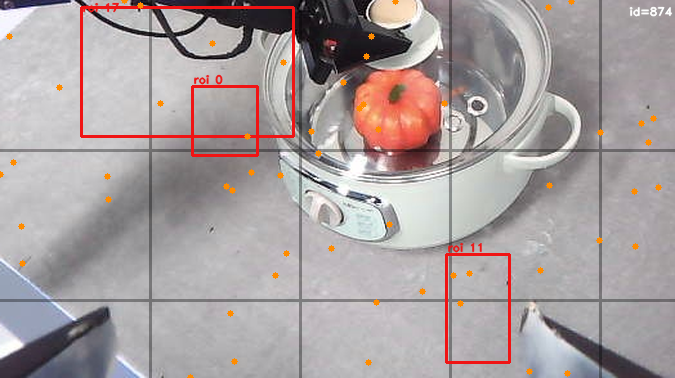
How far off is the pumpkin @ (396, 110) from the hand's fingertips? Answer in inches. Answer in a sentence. The gap between the jaw tips and the pumpkin @ (396, 110) is about 15.4 in.
